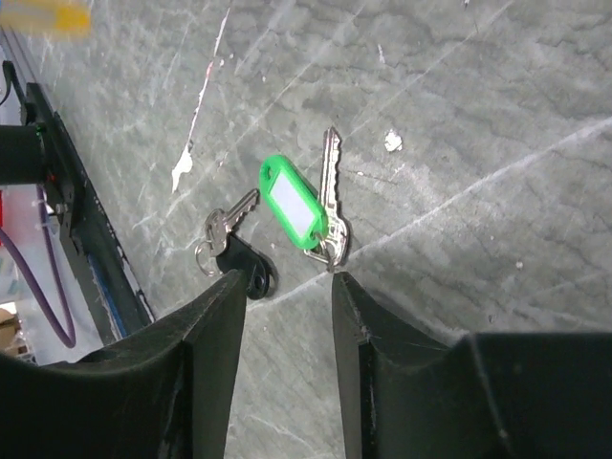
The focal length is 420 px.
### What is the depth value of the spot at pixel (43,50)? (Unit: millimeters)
454 millimeters

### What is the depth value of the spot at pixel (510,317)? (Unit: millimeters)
119 millimeters

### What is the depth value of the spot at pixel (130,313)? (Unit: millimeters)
343 millimeters

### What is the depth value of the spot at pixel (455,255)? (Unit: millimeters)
129 millimeters

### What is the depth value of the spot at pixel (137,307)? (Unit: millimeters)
332 millimeters

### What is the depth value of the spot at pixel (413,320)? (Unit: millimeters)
143 millimeters

